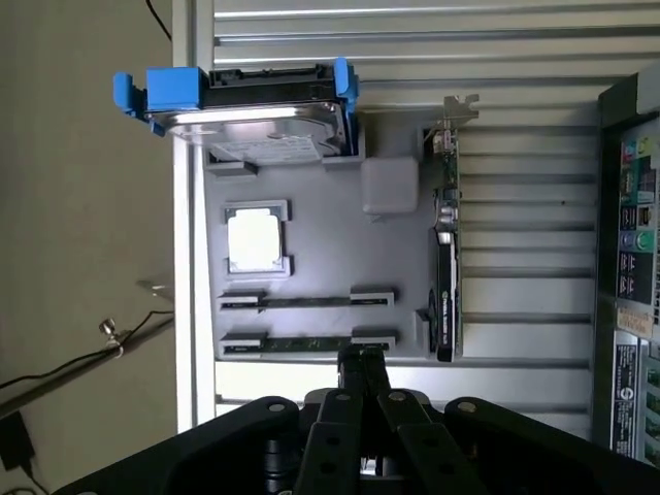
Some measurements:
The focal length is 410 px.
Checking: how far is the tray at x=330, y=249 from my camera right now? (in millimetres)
Roughly 346 millimetres
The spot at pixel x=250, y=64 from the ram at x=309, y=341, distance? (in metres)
Roughly 0.246 metres
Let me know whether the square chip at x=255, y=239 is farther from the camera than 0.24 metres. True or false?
True
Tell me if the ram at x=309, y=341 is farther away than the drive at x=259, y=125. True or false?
True
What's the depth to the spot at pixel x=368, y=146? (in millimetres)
Roughly 339 millimetres
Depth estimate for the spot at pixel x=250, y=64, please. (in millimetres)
Roughly 353 millimetres
